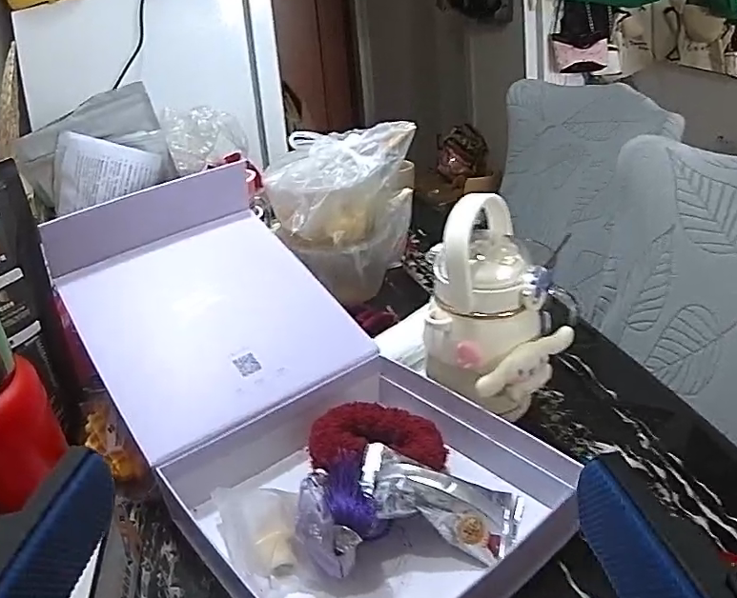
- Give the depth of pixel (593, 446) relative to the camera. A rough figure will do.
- Somewhere near 465 mm.
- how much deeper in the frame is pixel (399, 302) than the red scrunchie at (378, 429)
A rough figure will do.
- That's about 270 mm.
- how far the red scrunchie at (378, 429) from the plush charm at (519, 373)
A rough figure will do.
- Around 116 mm, point to point.
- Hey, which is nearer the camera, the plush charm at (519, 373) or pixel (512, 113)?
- The closer one is the plush charm at (519, 373).
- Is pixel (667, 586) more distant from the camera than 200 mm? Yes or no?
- no
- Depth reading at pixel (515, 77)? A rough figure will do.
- Pixel (515, 77) sits about 2137 mm away.
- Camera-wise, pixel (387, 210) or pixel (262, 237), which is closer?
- Closer: pixel (262, 237)
